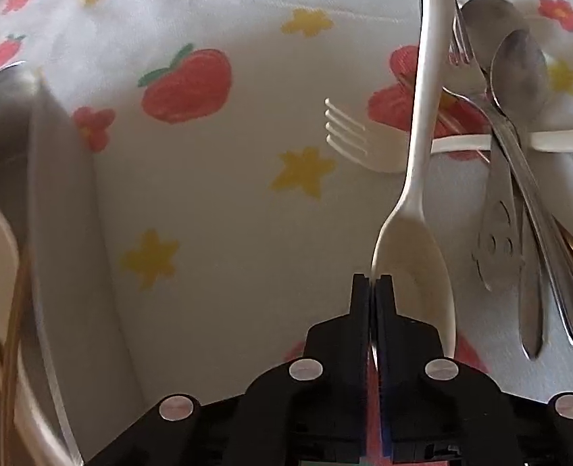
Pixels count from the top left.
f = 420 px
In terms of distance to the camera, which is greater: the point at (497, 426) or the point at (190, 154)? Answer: point at (190, 154)
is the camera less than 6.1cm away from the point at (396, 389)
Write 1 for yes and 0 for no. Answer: 0
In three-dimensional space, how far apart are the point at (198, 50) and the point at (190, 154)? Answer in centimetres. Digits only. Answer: 6.7
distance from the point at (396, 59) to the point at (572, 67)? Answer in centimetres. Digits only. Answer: 10.3
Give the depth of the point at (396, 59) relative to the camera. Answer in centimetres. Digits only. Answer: 18.8
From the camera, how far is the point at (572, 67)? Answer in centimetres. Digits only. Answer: 17.6
